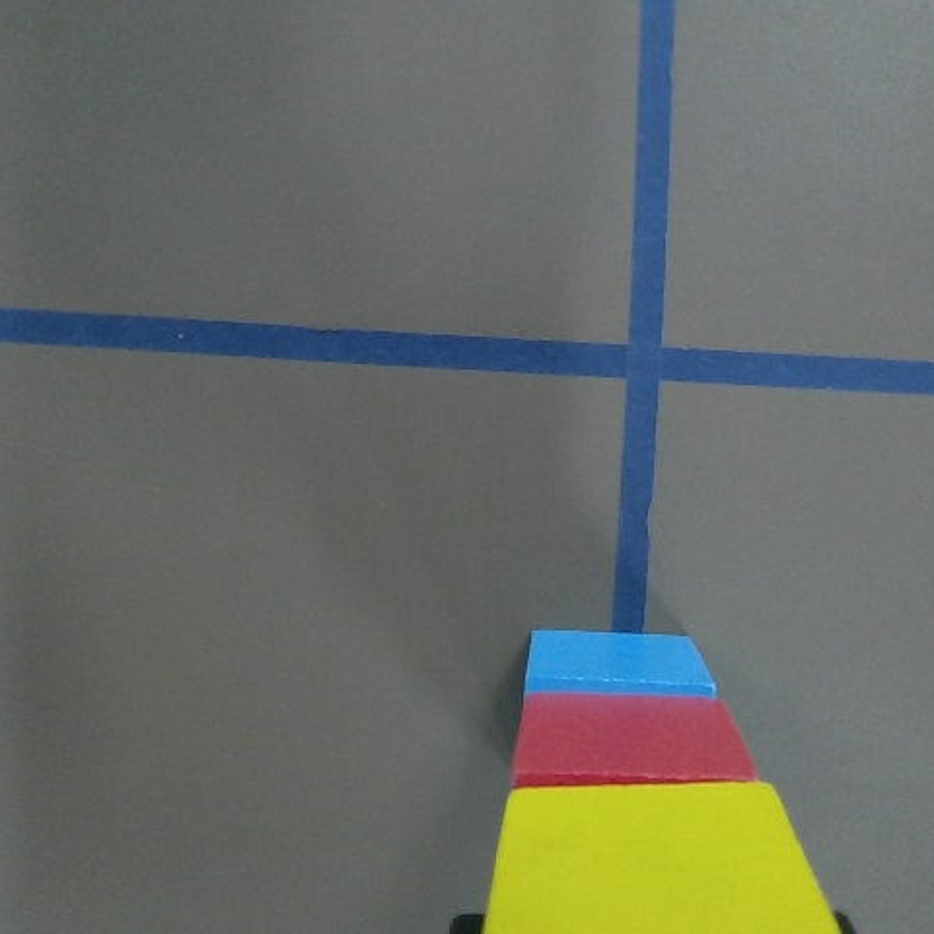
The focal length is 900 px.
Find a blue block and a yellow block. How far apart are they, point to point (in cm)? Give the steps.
Blue block: pixel (617, 664), depth ~ 24.2 cm
Yellow block: pixel (646, 859), depth ~ 14.9 cm
Gap in the image plane ~ 1.2 cm
Depth gap = 24.2 - 14.9 = 9.3 cm
Distance = sqrt(gap in the image plane**2 + depth gap**2) = sqrt(1.2**2 + 9.3**2) = 9.4 cm
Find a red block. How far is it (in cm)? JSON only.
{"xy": [629, 740], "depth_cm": 20.0}
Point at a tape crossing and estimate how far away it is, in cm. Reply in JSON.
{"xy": [646, 359], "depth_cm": 27.0}
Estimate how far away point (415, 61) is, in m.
0.263
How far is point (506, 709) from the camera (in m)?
0.277
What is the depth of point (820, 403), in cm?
27.2
